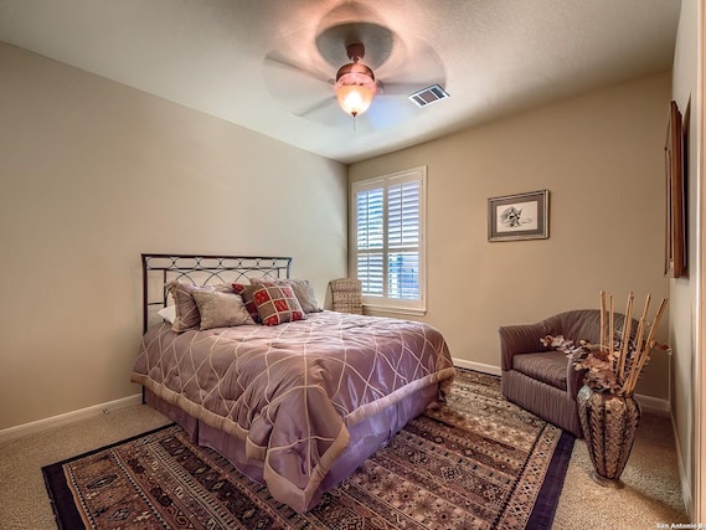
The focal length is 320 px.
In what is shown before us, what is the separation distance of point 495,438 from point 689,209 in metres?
1.74

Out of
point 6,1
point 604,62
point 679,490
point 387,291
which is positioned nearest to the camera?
point 679,490

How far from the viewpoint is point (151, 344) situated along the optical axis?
2.69 metres

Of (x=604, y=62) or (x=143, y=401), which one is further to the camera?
(x=143, y=401)

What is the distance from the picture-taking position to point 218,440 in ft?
6.67

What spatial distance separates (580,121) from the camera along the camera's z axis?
288cm

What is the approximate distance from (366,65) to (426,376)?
237 cm

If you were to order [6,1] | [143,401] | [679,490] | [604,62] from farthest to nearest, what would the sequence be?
[143,401] → [604,62] → [6,1] → [679,490]

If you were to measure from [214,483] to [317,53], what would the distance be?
9.15 ft

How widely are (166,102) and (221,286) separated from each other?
1.79 m

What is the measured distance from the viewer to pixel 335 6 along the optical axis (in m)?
1.92

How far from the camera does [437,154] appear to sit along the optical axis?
154 inches

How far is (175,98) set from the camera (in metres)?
3.07

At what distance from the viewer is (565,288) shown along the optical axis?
2.96 meters

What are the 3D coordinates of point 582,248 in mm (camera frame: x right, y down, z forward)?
(2114, -148, 2870)

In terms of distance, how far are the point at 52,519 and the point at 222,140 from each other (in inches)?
124

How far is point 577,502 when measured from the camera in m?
1.57

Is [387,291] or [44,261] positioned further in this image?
[387,291]

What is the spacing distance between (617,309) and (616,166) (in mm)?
1241

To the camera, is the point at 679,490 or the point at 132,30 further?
the point at 132,30

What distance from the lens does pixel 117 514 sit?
1.59 metres

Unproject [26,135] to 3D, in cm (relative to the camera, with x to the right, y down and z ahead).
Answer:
(-234, -93, 242)

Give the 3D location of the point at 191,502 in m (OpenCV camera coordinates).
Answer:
(-0.81, 1.20, 1.66)
